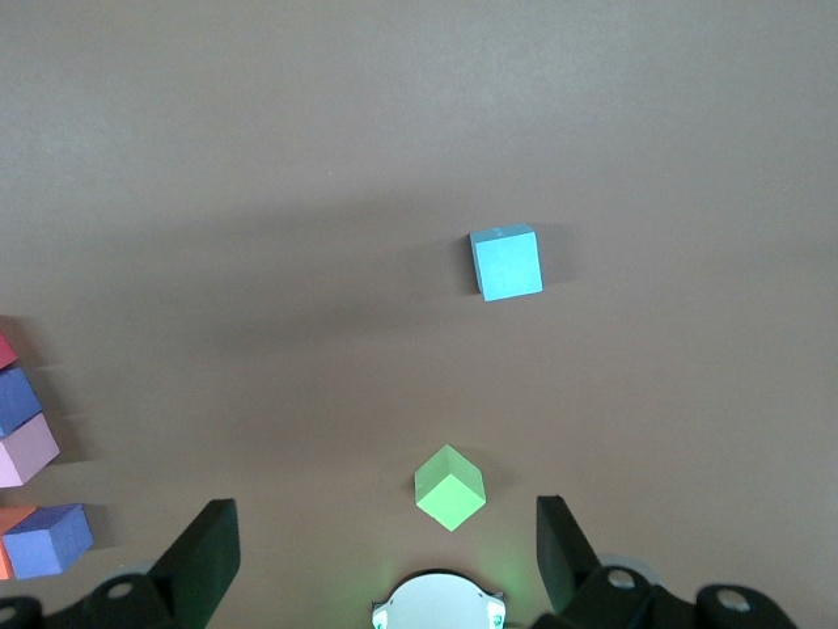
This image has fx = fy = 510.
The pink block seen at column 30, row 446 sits 0.597 metres from the camera.
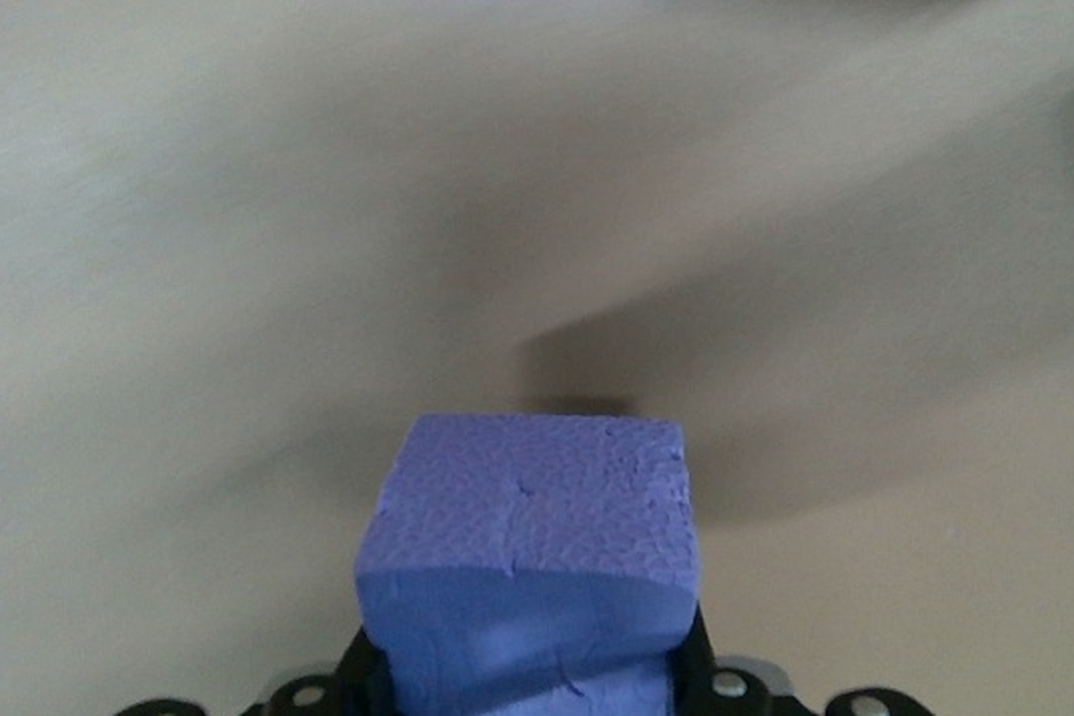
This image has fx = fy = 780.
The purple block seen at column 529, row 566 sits 0.120 metres from the camera.
